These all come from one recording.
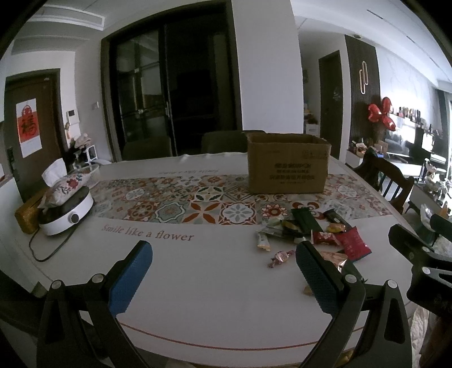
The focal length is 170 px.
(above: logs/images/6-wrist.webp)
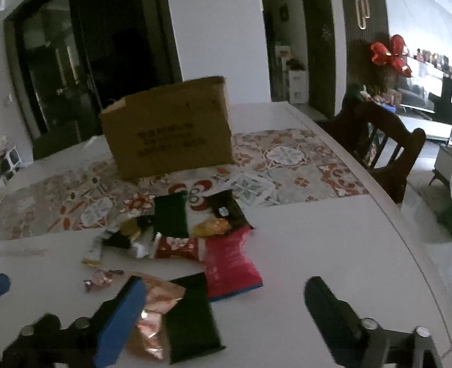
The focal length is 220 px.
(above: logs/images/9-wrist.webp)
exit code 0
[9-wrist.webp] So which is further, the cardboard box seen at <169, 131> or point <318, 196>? The cardboard box seen at <169, 131>
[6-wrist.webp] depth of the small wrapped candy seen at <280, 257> 10.6 inches
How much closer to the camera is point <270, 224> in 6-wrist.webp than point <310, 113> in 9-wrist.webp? 102.7 inches
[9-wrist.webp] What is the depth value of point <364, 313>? 5.9 inches
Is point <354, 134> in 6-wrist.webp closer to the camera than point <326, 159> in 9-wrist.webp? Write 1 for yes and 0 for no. 0
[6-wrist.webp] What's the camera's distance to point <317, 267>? 2.9 inches
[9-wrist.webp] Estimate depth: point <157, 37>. 50.0 inches
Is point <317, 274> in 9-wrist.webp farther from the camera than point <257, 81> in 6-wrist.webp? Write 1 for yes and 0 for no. 0
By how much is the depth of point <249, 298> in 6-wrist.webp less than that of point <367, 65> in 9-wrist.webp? 65.4 inches
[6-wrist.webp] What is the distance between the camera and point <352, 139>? 81.2 inches
